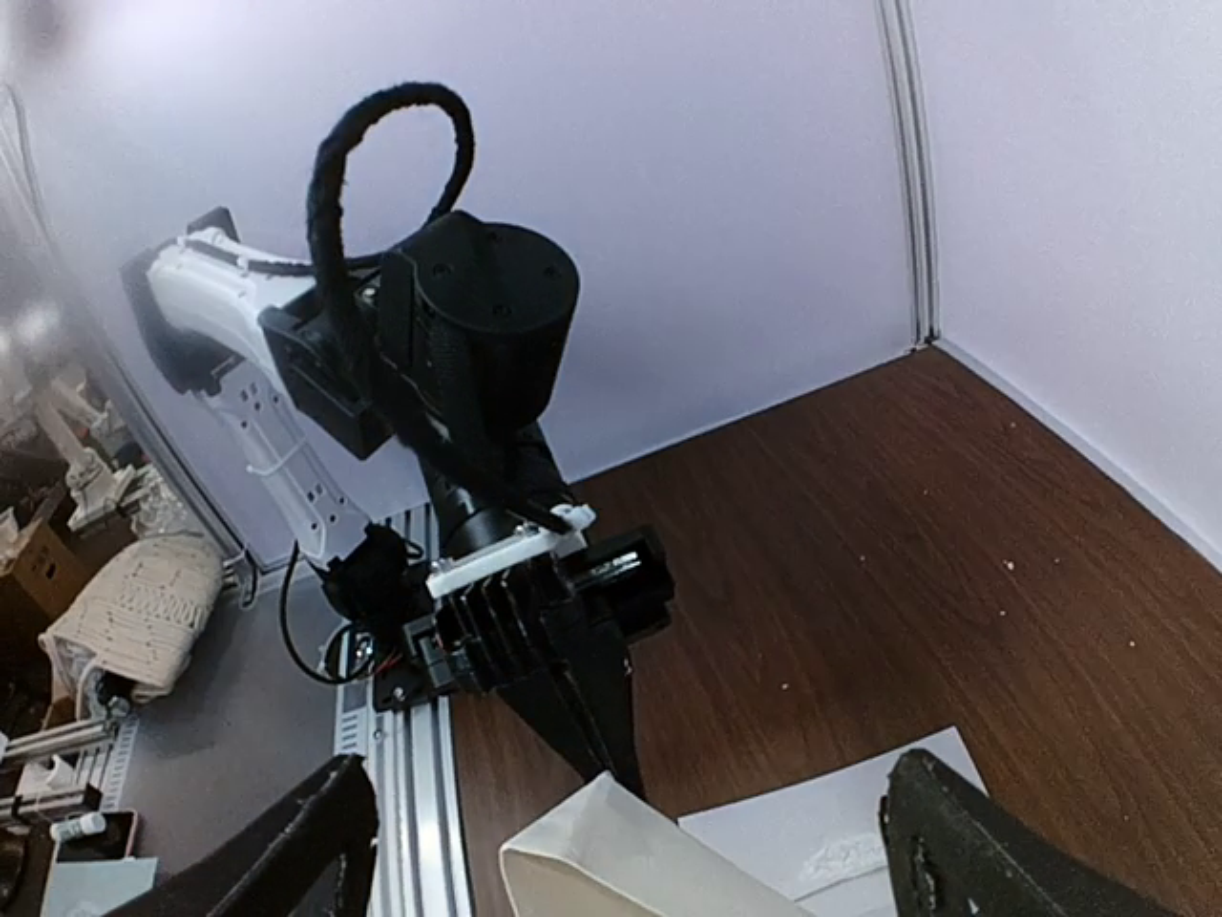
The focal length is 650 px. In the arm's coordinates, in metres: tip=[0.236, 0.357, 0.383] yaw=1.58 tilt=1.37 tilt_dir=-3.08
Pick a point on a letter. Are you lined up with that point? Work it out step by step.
Letter: pixel (611, 860)
Going straight down, the gripper lands: below the picture
Offset right in the picture: about -0.021 m
Offset up in the picture: about 0.013 m
Picture right, in the arm's axes = (cos(yaw), sin(yaw)) = (cos(1.58), sin(1.58)) = (-0.009, 1.000)
Picture up, in the arm's axes = (-sin(yaw), cos(yaw)) = (-1.000, -0.009)
Move = offset right * picture right + offset up * picture up = -0.021 * (-0.009, 1.000) + 0.013 * (-1.000, -0.009) = (-0.013, -0.021) m
New position = tip + move = (0.236, 0.357) + (-0.013, -0.021) = (0.223, 0.336) m
Distance to move = sqrt((-0.013)^2 + (-0.021)^2) = 0.025 m
Lined up (within 0.02 m)? 0.025 >= 0.02, so no
